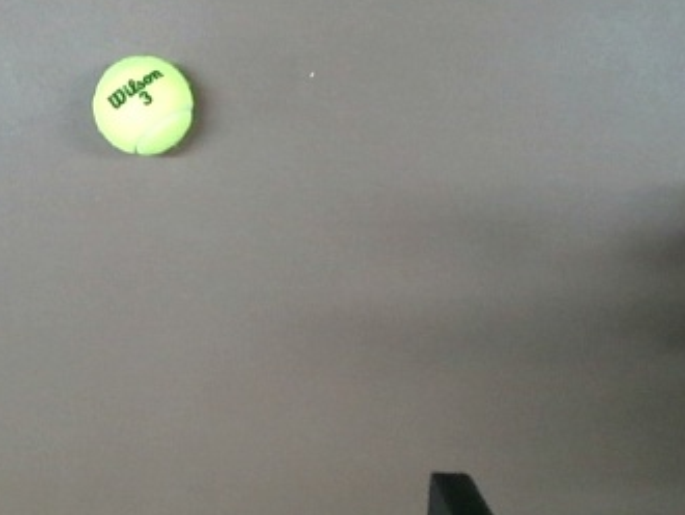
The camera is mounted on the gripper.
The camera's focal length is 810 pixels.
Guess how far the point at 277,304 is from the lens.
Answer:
61cm
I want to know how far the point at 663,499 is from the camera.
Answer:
67cm
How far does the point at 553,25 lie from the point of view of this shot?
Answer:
60cm
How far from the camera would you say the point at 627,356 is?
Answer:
65cm
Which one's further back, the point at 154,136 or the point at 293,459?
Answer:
the point at 293,459
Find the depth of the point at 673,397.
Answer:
65cm
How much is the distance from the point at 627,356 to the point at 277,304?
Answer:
27cm
